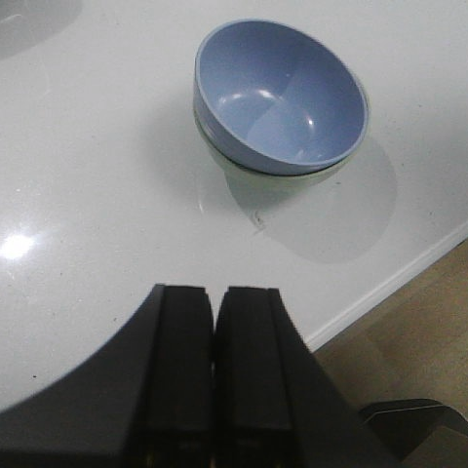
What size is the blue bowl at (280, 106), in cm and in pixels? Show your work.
Actual size: about 12.8 cm
Edges: (194, 97), (365, 97)
Size in pixels = 365 - 194 = 171 px
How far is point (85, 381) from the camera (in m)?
0.075
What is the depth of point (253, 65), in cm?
40.7
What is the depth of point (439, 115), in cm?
42.9
